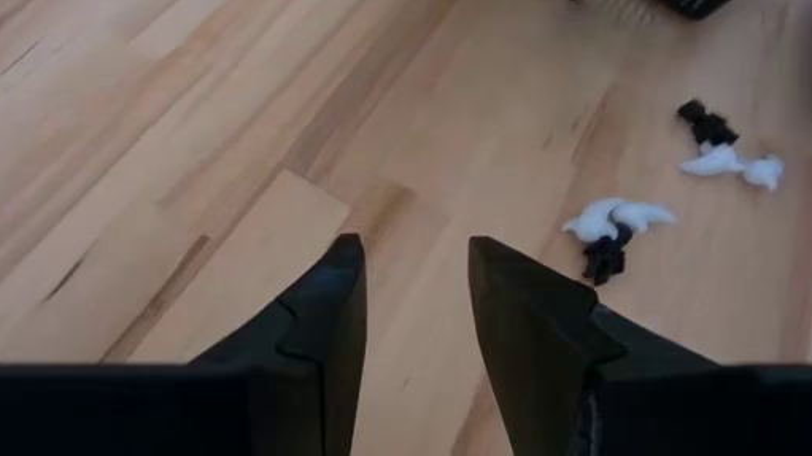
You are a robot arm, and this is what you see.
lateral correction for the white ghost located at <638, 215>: right: 124 millimetres
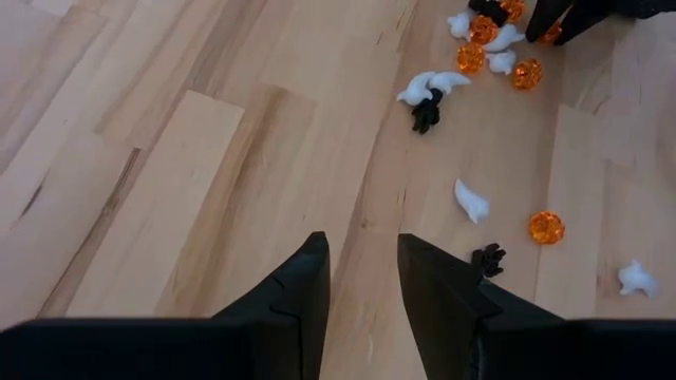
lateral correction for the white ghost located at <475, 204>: right: 83 millimetres
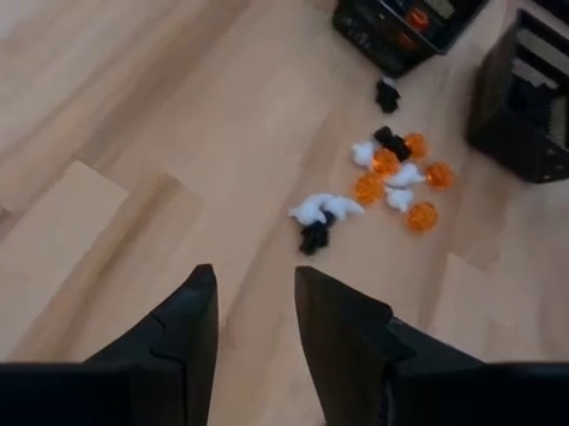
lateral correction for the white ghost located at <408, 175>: right: 137 millimetres
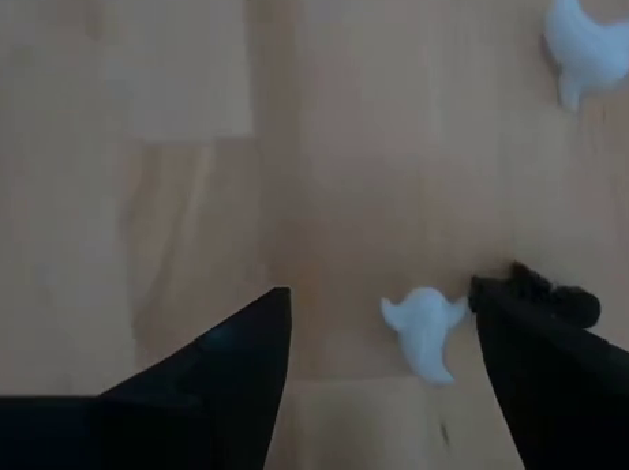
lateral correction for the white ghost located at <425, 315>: right: 15 millimetres
